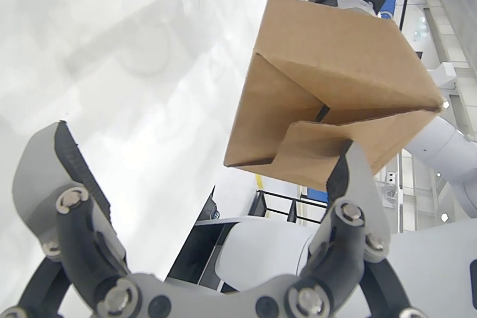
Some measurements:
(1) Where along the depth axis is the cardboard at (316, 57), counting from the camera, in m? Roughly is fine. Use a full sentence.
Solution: The cardboard at (316, 57) appears at a camera distance of 0.11 meters.
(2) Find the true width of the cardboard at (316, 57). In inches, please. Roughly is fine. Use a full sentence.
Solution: From the image, the width of the cardboard at (316, 57) is estimated at 3 inches.
